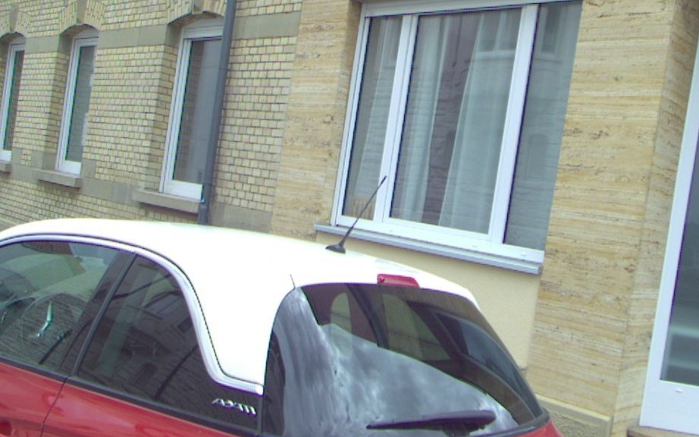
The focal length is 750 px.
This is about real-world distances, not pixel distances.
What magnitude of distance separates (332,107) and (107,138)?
4089 millimetres

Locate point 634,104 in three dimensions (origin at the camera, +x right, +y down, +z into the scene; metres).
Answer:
(1.82, -0.70, 4.78)

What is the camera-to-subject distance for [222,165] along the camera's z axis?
7780 mm

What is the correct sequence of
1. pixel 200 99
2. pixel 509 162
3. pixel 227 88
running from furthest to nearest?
pixel 200 99, pixel 227 88, pixel 509 162

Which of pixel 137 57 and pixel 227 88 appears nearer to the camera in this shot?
pixel 227 88

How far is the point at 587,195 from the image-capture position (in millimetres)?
4978

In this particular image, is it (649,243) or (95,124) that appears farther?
(95,124)

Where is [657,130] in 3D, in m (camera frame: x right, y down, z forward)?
(1.92, -0.52, 4.68)

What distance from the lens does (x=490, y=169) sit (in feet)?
19.7

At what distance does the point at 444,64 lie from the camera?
6.40 m

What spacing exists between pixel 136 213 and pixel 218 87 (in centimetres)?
190

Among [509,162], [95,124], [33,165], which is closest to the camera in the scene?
[509,162]

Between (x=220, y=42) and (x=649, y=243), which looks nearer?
(x=649, y=243)

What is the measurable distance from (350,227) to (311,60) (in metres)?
1.55

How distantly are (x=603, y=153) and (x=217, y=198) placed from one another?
4.19 metres

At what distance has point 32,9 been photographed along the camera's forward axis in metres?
11.5

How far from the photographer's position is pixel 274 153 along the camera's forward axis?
23.8 ft

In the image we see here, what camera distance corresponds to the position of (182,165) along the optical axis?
8.97m

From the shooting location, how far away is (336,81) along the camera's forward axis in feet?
22.0

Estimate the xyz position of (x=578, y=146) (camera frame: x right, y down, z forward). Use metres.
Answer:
(1.54, -0.46, 5.04)

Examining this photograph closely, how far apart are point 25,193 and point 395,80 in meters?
7.07

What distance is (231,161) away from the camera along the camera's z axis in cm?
769

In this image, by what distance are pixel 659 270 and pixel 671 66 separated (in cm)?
126
